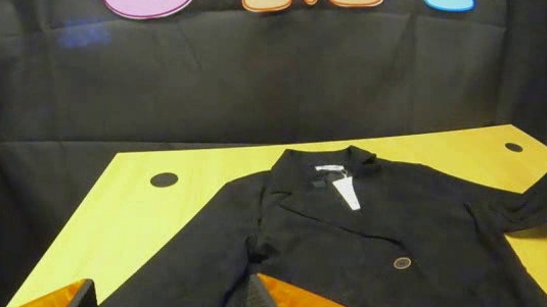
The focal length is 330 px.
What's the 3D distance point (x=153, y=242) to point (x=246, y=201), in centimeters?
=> About 15.5 cm
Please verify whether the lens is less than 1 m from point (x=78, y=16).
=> Yes
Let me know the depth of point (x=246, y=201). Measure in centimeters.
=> About 47.2 cm
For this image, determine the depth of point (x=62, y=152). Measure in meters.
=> About 0.712 m
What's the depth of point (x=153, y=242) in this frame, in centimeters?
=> About 36.8 cm
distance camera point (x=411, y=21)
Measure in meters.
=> About 0.662 m
